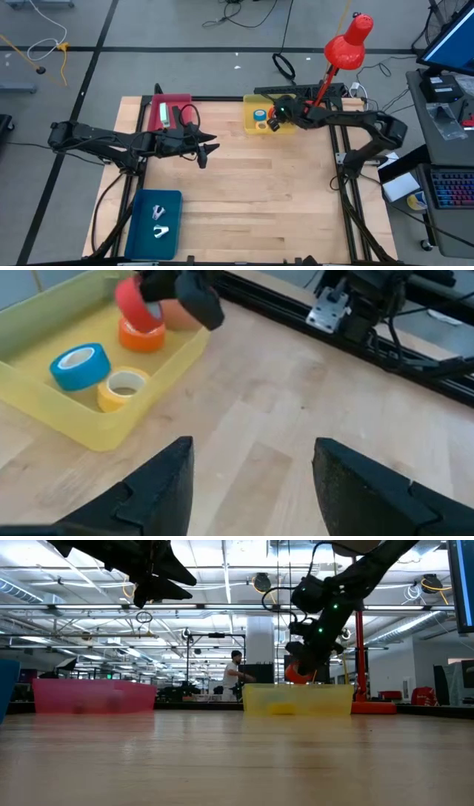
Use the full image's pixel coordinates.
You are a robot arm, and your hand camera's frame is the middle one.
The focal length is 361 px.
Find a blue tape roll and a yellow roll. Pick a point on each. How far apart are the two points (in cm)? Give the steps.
Blue tape roll: pixel (78, 364), depth ≈ 38.1 cm
Yellow roll: pixel (123, 388), depth ≈ 41.5 cm
Difference in the image plane ≈ 4.7 cm
Depth difference = 41.5 − 38.1 = 3.4 cm
Distance = √(difference in the image plane² + depth difference²) = √(4.7² + 3.4²) = 5.8 cm
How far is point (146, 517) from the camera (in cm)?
6.1
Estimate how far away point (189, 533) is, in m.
0.318
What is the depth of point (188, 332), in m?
0.535
